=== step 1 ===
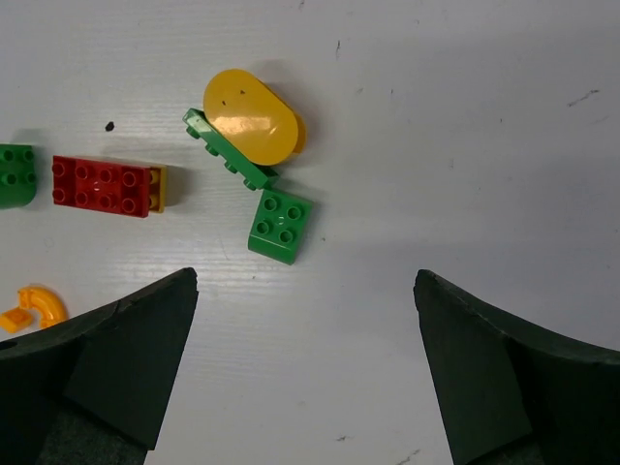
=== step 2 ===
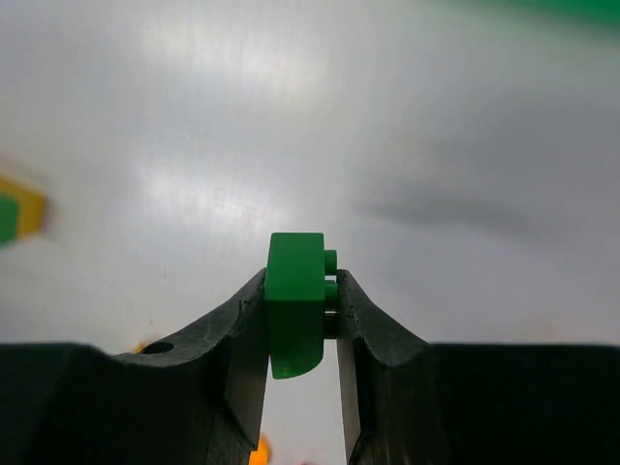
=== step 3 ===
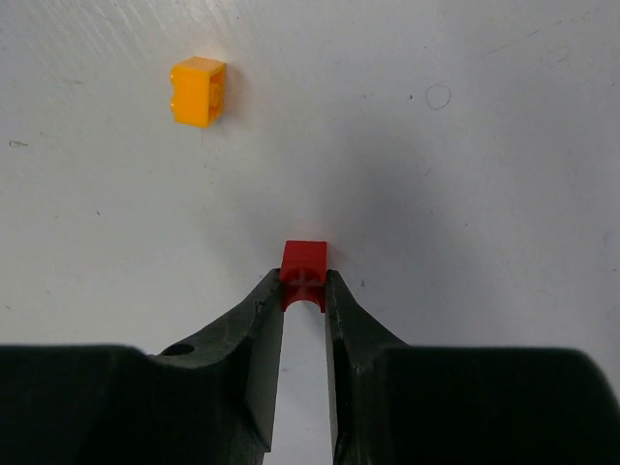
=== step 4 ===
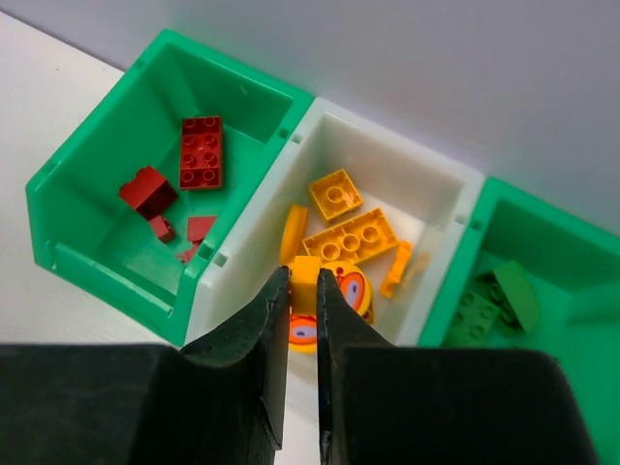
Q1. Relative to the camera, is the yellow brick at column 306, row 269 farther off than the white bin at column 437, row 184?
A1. no

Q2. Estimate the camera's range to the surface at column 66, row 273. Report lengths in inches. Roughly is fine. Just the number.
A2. 10

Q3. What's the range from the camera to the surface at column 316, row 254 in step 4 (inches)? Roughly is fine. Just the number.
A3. 11

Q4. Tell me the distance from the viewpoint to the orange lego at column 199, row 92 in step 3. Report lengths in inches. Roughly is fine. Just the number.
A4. 4

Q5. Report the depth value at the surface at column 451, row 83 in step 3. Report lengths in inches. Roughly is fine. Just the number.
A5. 4

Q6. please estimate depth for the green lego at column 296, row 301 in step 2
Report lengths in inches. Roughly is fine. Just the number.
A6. 5

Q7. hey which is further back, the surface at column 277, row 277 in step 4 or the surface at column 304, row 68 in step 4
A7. surface at column 304, row 68 in step 4

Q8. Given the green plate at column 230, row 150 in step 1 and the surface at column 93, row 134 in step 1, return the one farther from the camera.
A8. surface at column 93, row 134 in step 1

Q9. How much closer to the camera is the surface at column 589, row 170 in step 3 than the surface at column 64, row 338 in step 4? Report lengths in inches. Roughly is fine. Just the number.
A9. 6

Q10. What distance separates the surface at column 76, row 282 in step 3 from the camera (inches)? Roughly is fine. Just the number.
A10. 7

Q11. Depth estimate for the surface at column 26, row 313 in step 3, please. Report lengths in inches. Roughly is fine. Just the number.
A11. 7

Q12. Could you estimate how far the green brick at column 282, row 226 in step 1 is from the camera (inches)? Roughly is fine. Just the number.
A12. 10

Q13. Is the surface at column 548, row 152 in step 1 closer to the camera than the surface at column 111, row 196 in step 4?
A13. yes

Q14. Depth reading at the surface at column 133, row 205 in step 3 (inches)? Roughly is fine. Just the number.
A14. 6

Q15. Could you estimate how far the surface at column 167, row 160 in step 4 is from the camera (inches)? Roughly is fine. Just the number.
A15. 12

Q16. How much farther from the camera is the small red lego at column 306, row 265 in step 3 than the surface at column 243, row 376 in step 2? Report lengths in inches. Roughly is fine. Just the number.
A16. 2

